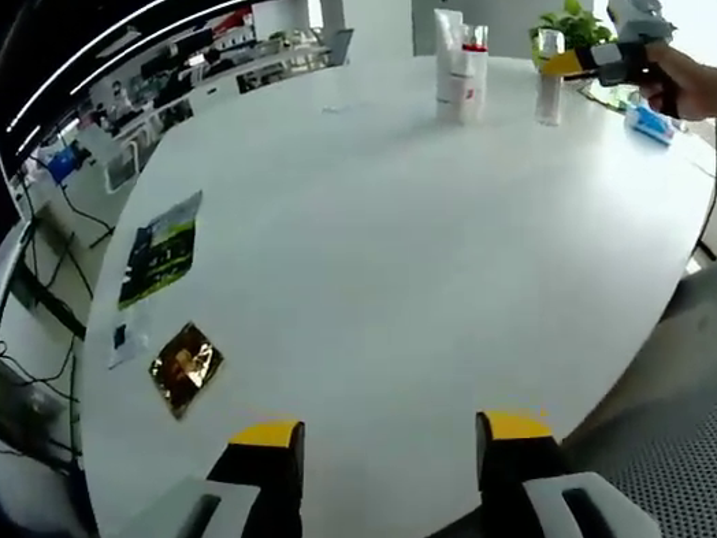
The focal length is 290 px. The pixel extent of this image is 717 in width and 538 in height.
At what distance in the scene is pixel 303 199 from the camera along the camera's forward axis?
29.3cm

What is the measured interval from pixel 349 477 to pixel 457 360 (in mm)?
93

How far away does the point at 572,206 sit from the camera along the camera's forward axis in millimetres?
240

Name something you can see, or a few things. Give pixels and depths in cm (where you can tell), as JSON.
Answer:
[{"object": "clear-capped bottle", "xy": [549, 74]}, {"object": "table", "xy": [401, 285], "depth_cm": 20.4}, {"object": "tube", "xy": [448, 56], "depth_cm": 31.7}, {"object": "potted plant", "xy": [568, 25]}, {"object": "green leaflet", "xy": [160, 245], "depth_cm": 28.9}, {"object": "gold foil packet", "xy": [184, 364], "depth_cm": 18.5}]

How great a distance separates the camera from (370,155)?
340mm

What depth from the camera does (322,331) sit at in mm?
188

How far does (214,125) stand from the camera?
0.606 metres

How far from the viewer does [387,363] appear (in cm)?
16.7

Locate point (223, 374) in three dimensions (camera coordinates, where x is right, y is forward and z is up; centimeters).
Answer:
(-9.5, 17.7, -7.1)

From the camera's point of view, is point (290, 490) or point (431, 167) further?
point (431, 167)

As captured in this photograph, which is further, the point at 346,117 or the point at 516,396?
the point at 346,117

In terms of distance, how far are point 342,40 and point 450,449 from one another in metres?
2.309

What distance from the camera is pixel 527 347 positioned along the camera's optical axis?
0.514 ft

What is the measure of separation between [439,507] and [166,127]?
4.712 metres

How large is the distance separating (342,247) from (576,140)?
1.446 feet

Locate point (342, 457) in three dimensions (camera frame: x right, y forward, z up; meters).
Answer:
(-0.011, 0.134, -0.102)

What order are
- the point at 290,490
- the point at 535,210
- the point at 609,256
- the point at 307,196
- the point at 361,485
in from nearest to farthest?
1. the point at 290,490
2. the point at 361,485
3. the point at 609,256
4. the point at 535,210
5. the point at 307,196

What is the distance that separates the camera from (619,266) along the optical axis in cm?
18.2
